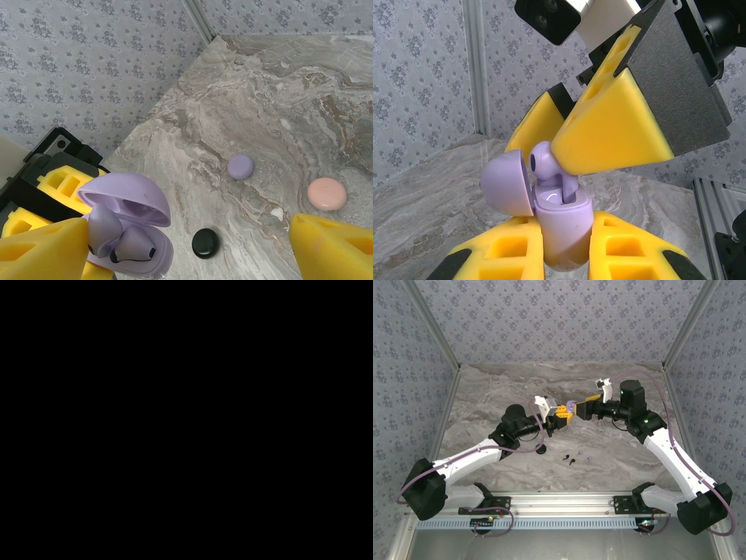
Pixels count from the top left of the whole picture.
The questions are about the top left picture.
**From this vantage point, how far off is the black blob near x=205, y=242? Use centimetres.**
38.1

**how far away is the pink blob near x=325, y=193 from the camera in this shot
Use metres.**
0.326

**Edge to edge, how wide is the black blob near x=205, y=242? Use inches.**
1.9

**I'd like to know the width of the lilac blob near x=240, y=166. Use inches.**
1.9

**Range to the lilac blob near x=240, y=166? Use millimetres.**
429

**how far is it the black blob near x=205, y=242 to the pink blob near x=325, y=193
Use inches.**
7.9

